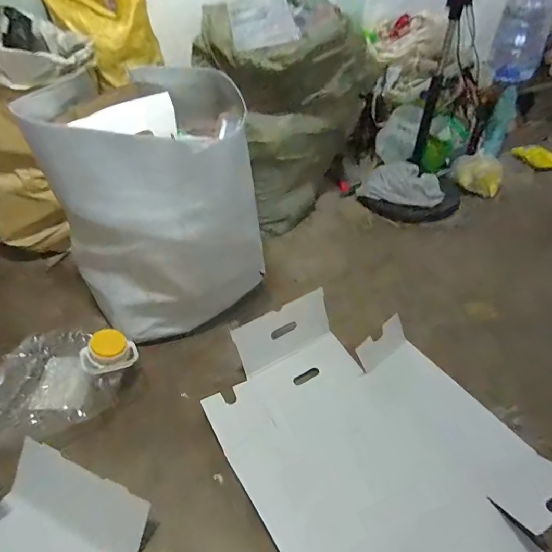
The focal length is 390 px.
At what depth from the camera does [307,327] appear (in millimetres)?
1068

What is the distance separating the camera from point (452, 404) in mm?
898

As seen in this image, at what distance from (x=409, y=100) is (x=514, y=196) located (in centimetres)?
83.1

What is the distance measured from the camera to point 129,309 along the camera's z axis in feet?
3.554

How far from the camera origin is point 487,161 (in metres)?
1.652

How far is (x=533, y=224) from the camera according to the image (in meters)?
1.988

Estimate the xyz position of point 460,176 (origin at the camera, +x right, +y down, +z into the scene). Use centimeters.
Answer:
(76.1, -40.3, 170.2)

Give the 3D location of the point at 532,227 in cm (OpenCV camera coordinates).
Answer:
(125.6, -22.2, 199.9)

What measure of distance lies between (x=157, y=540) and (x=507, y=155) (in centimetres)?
206.7

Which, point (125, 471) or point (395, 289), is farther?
point (395, 289)

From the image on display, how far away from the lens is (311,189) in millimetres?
1568

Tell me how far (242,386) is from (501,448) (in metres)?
0.586

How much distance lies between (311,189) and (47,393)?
114.0 cm

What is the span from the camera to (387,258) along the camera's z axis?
127.7cm

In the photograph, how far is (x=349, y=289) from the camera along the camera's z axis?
48.04 inches

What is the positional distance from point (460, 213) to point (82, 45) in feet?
4.726

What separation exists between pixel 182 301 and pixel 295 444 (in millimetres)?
467

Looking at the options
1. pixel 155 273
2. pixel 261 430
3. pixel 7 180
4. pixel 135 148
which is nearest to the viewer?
pixel 135 148

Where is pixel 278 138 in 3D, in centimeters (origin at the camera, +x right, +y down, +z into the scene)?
(0.3, -45.6, 137.3)

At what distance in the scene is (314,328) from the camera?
1.077m

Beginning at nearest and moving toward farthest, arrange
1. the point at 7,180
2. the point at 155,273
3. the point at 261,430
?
the point at 261,430 < the point at 155,273 < the point at 7,180

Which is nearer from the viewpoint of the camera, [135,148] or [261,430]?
[135,148]

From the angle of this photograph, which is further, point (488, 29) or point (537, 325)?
point (488, 29)
